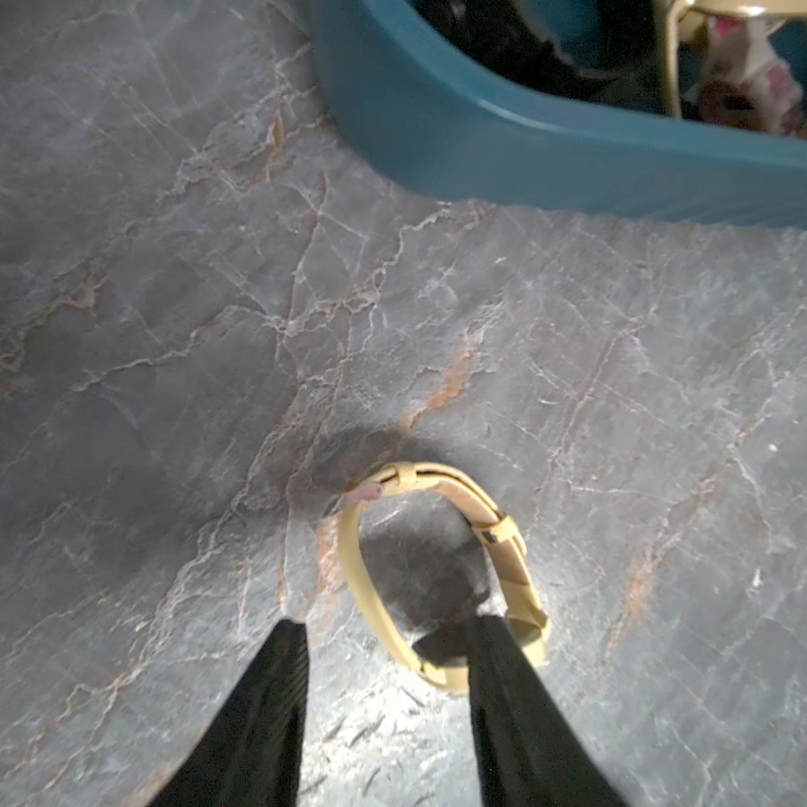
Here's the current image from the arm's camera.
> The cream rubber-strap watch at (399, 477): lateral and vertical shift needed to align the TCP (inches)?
Right 0.2 inches; up 0.5 inches
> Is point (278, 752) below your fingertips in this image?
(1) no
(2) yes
(2)
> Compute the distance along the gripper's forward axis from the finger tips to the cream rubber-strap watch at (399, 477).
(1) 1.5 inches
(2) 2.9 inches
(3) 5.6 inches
(1)
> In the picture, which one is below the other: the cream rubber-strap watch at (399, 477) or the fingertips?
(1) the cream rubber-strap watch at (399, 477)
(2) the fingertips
(2)
